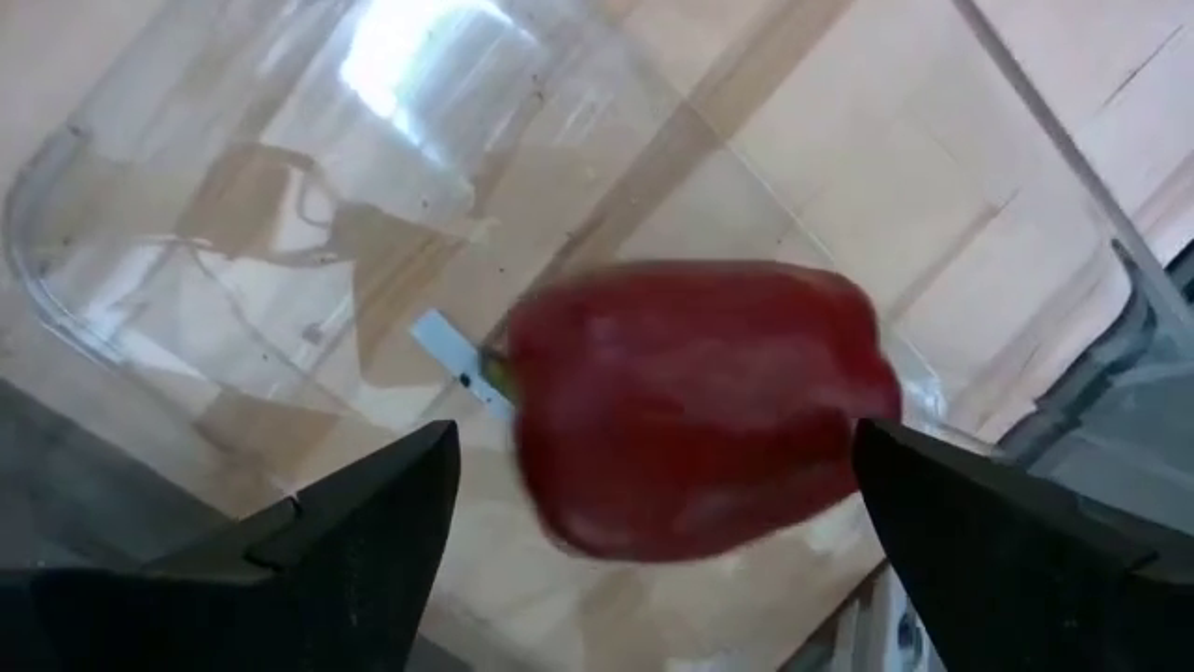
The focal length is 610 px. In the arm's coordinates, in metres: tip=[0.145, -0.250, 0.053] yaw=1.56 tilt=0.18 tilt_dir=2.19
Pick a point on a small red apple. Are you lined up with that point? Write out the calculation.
Small red apple: pixel (691, 404)
Spot straight below the gripper: (654, 441)
Error right in the image ≈ 0.007 m
Error up in the image ≈ 0.007 m
Image right, in the arm's axes = (cos(yaw), sin(yaw)) = (cos(1.56), sin(1.56)) = (0.011, 1.000)
Image up, in the arm's axes = (-sin(yaw), cos(yaw)) = (-1.000, 0.011)
Move = error right * image right + error up * image up = 0.007 * (0.011, 1.000) + 0.007 * (-1.000, 0.011) = (-0.007, 0.007) m
New position = tip + move = (0.145, -0.250) + (-0.007, 0.007) = (0.138, -0.243) m
Distance to move = sqrt((-0.007)^2 + 0.007^2) = 0.010 m
Lined up (within 0.02 m)? 0.010 < 0.02, so yes
